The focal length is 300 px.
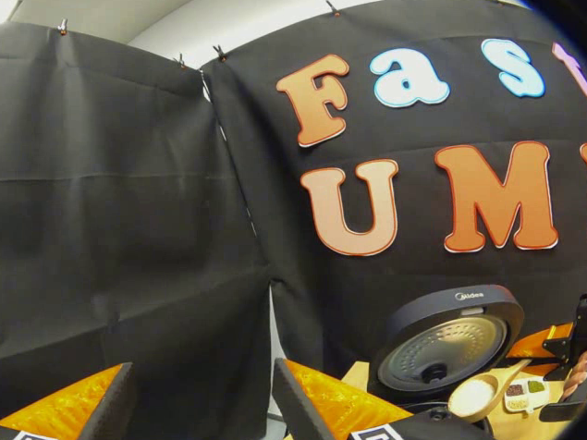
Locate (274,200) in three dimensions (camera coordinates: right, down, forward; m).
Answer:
(-0.071, -0.084, 1.105)

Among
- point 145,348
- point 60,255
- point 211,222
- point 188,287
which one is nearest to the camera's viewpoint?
point 60,255

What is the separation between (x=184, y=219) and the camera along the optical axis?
2.619 feet

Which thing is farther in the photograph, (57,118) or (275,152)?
(275,152)

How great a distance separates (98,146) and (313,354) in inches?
44.92

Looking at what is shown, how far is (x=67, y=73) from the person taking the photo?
0.51 meters

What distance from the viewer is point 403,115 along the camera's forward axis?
0.79 meters

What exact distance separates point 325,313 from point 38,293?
973 millimetres

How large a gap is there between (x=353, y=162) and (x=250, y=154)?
1.378ft

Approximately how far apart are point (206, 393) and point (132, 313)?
1.559 feet

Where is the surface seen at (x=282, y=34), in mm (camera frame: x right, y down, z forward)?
(33, -820, 960)

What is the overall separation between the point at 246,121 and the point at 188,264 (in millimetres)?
694

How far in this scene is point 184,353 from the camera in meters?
0.68

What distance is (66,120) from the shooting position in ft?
1.63

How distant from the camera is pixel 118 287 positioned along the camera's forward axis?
0.54 meters

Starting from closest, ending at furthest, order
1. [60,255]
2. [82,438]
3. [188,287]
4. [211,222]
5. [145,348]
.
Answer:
1. [82,438]
2. [60,255]
3. [145,348]
4. [188,287]
5. [211,222]

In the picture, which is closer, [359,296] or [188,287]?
[188,287]

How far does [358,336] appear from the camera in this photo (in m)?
0.99

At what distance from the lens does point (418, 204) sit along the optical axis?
79.9 cm

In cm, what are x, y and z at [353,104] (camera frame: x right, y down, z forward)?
(21.7, -40.6, 87.2)

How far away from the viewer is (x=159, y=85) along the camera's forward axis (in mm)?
871

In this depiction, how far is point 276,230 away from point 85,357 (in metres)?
0.82

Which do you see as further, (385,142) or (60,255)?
(385,142)
